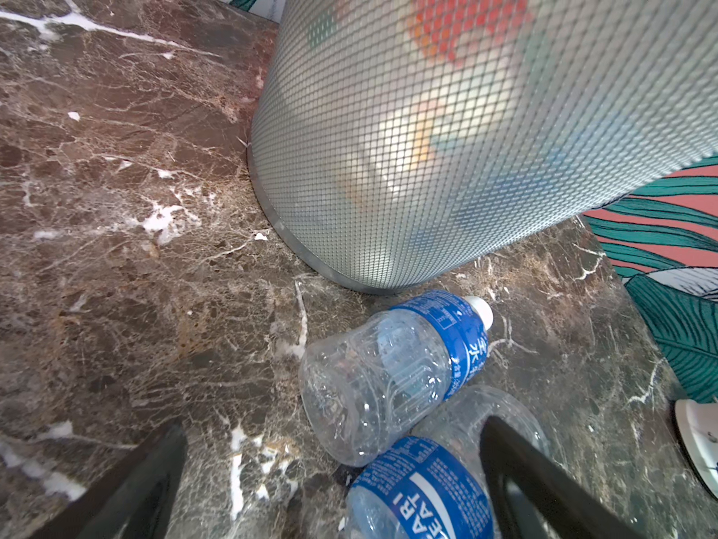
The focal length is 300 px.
Point 97,225 has a depth from the camera of 16 centimeters.
Point 616,268 and point 70,413 are 83 centimeters apart.
Point 20,462 and point 49,205 are 12 centimeters apart.
Seen from the camera, point 551,249 lies at a depth of 48 centimeters.
The camera sees point 20,462 at a depth of 12 centimeters.
Relative to the camera, point 49,205 sits at a depth of 15 centimeters.
